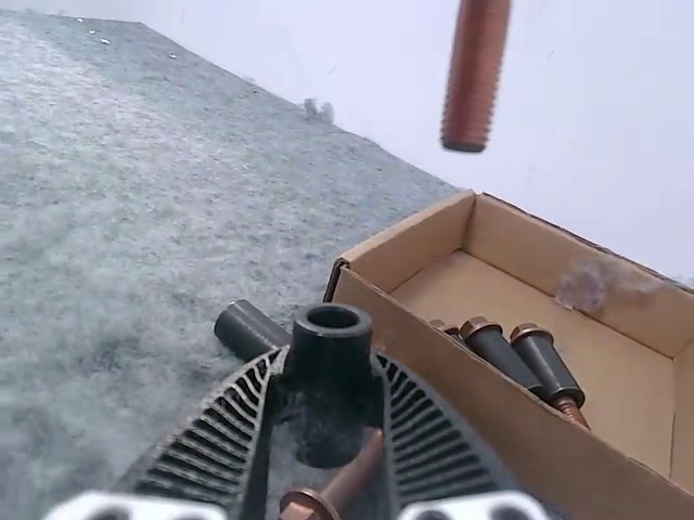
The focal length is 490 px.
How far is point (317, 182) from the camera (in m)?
0.354
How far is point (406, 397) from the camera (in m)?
0.104
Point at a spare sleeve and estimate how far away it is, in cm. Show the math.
Location: (245, 325)
Endpoints: (234, 353), (264, 315)
Size in the image = sqrt((264 - 234)^2 + (353 - 315)^2) = 48 px
Real size: about 1.8 cm
Distance from the camera = focal length * real size / size in the image = 490 * 1.8 / 48 = 18.4 cm
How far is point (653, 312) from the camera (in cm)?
26.9
